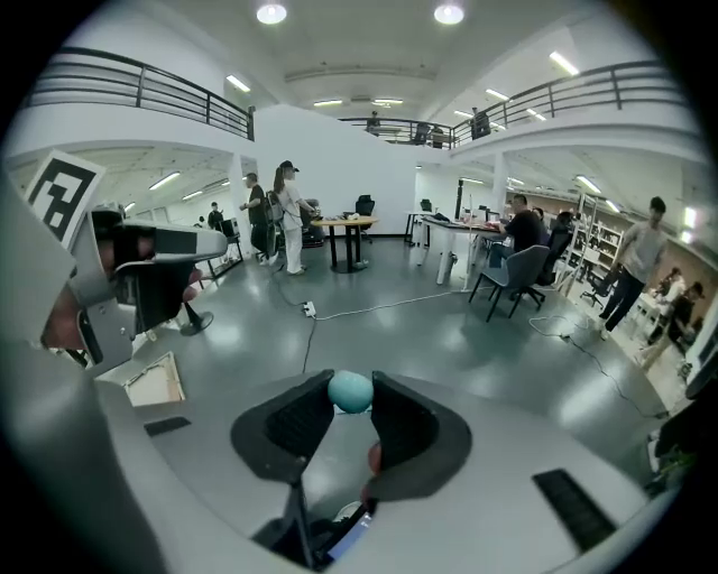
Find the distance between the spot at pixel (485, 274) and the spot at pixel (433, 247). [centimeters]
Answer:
227.1 centimeters
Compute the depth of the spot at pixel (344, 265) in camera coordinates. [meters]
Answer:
2.708 meters
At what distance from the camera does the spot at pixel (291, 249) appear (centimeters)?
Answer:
225.1 centimeters
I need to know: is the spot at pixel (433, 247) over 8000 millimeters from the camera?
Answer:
No
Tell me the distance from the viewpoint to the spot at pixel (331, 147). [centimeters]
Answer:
319.7 centimeters
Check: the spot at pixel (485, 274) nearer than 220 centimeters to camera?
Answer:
Yes
